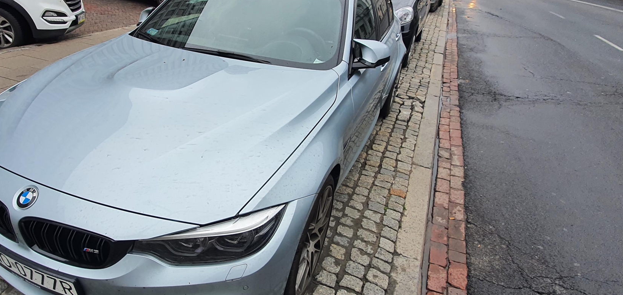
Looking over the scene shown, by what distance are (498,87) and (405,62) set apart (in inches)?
66.1

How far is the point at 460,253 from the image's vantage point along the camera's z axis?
3221 millimetres

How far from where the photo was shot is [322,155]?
2.20 meters

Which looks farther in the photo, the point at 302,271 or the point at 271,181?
the point at 302,271

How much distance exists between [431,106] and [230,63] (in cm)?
411

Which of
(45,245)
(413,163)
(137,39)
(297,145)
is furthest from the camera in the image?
(413,163)

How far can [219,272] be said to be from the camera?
1.65 meters

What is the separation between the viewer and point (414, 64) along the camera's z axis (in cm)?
827

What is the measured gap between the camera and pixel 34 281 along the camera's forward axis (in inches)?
66.9

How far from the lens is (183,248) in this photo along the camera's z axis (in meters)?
1.62

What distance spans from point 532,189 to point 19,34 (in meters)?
7.34

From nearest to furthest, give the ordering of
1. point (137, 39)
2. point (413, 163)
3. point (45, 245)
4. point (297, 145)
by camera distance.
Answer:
1. point (45, 245)
2. point (297, 145)
3. point (137, 39)
4. point (413, 163)

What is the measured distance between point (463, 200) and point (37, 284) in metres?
3.43

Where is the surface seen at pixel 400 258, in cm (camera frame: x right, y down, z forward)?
(60, 78, 301)

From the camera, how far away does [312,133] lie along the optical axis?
87.2 inches

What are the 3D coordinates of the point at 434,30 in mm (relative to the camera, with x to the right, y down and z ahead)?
(3201, -3122, 11852)

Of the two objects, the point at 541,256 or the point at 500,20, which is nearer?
the point at 541,256

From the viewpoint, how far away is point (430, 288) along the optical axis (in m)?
2.84

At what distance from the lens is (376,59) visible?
9.77ft

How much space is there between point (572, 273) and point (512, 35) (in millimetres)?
10514

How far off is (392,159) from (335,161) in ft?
7.22

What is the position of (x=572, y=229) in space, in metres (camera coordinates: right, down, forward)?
(2.08, 0.67, 3.68)
